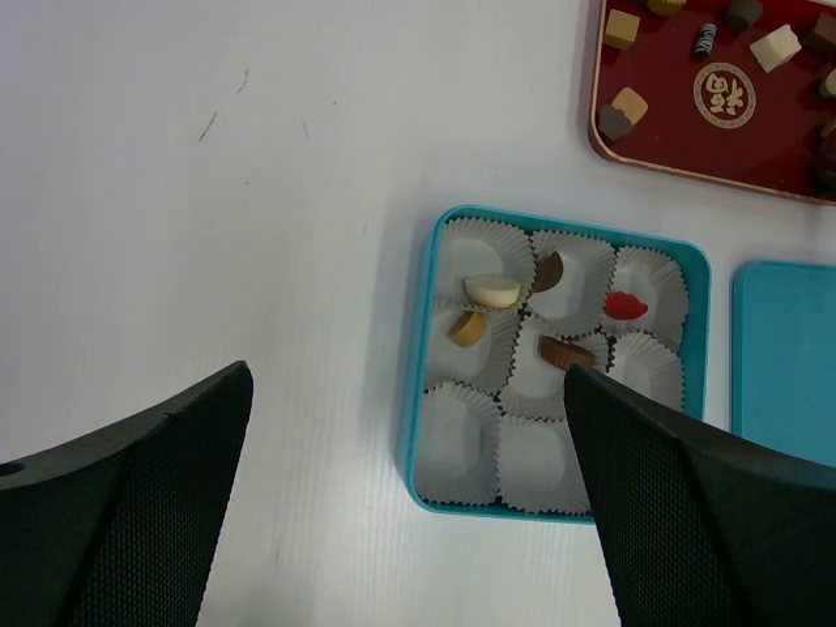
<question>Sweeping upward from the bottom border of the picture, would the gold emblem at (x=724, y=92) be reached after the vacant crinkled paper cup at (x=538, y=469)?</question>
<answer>Yes.</answer>
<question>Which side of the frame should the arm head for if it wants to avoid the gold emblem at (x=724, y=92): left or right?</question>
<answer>Left.</answer>
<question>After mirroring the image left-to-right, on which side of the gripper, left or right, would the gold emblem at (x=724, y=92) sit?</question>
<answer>Left.</answer>
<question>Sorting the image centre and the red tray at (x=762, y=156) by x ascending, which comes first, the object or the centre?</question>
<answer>The centre.</answer>
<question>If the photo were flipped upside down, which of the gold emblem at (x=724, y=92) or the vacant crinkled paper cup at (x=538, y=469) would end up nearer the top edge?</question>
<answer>The vacant crinkled paper cup.</answer>
